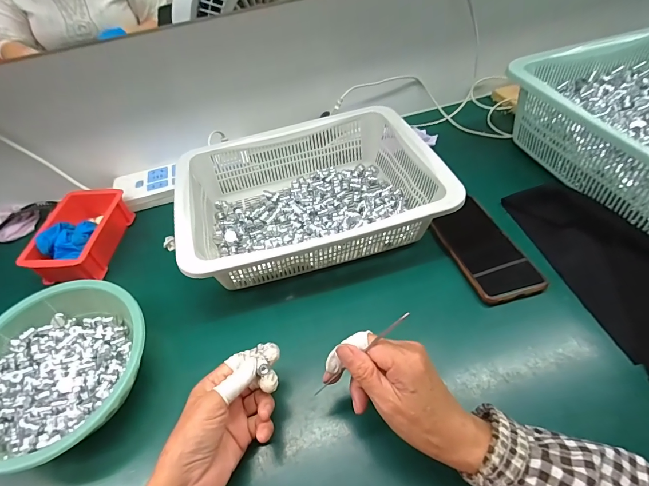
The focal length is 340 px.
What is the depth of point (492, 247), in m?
0.419
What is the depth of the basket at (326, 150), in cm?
48.4
